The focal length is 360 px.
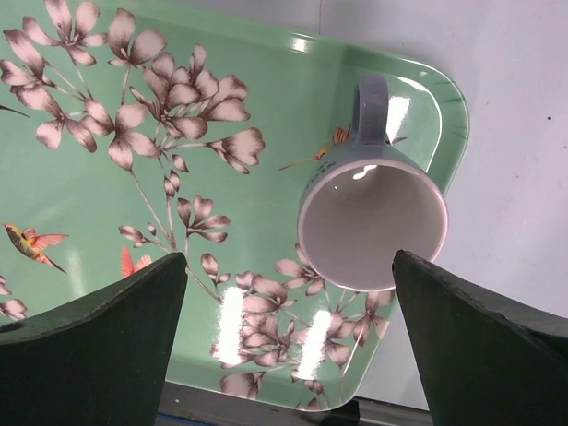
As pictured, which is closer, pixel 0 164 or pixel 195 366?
pixel 0 164

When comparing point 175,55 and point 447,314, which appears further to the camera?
point 175,55

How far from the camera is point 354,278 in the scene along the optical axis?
7.10 inches

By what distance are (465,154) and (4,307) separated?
1.346 ft

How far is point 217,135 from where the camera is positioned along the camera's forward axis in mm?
244

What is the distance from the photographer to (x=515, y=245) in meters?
0.260

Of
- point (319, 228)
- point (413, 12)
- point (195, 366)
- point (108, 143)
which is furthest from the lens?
point (195, 366)

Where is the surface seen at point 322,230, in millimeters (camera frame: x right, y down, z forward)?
(20, 9, 188)

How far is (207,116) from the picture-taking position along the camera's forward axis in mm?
239

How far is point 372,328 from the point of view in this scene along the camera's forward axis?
301 mm

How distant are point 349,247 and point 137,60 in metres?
0.175

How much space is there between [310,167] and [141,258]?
0.514 ft

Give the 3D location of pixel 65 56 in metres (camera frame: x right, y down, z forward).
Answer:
(-0.140, -0.100, 0.232)

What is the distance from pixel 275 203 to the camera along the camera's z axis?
0.858ft

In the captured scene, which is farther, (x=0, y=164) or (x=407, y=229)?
(x=0, y=164)

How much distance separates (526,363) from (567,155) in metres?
0.228

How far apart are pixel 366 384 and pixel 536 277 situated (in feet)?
0.576

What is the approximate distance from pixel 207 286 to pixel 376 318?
14.2 centimetres

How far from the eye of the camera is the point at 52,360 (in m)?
0.067

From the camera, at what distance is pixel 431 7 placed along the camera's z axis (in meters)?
0.204

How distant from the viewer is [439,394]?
4.05 inches

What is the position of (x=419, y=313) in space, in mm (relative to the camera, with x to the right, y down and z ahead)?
(45, 34, 118)

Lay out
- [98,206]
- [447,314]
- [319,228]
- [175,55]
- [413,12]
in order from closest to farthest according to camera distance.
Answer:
[447,314]
[319,228]
[413,12]
[175,55]
[98,206]
